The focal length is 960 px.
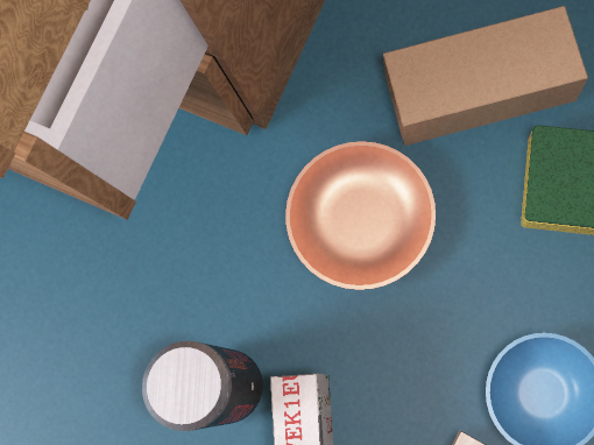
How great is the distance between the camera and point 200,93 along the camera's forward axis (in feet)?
2.150

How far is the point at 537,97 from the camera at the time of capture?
0.679 meters

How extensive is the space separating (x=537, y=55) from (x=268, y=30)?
0.629ft

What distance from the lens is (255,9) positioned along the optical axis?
60.4cm

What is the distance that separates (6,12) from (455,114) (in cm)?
37.9

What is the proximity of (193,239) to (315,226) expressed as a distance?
0.307 feet

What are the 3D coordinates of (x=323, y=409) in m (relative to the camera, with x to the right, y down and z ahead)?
(0.018, 0.125, 0.645)

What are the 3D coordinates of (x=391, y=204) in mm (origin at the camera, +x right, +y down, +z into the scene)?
(71, -13, 716)

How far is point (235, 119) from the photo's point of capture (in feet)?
2.266

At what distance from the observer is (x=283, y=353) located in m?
0.712

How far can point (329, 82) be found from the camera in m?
0.743

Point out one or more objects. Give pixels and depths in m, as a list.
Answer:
- bowl [546,394]: 0.678 m

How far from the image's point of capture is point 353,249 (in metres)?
0.714

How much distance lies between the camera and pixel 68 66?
59.0 centimetres
